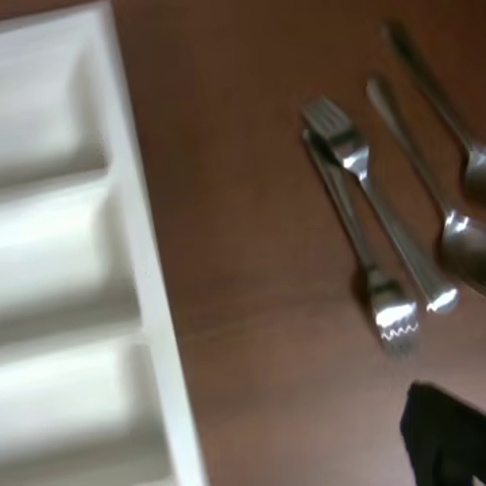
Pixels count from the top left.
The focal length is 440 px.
[request] Determine whether the metal utensil handle near (x=439, y=289) is within 73 centimetres of the end-effector fingertips.
[reply] Yes.
